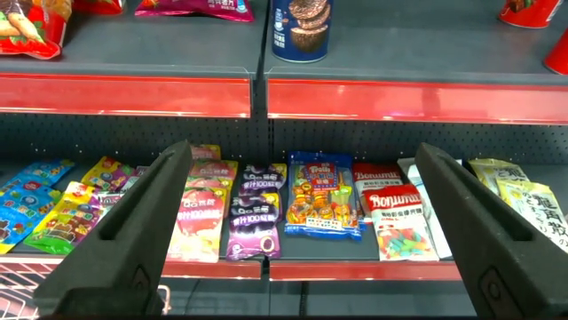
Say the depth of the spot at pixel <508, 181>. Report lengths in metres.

About 0.723m from the camera.

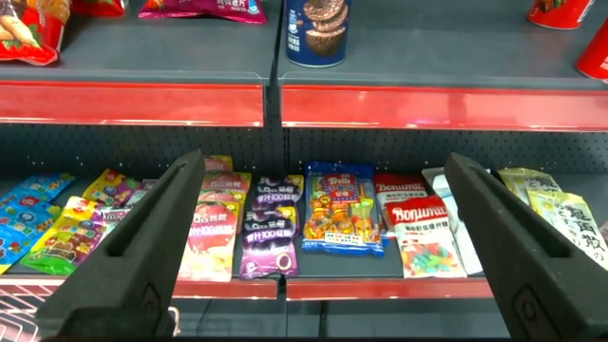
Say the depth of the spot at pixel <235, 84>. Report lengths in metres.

About 0.288m from the camera.

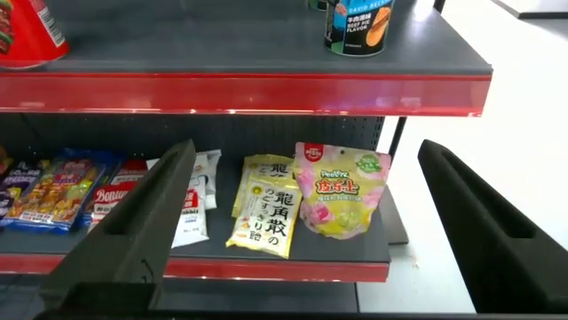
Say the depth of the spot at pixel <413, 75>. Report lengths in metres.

About 0.277m from the camera.

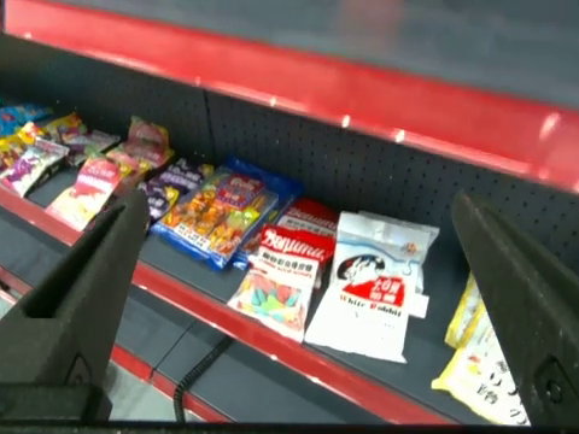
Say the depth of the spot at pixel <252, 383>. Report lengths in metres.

About 0.927m from the camera.

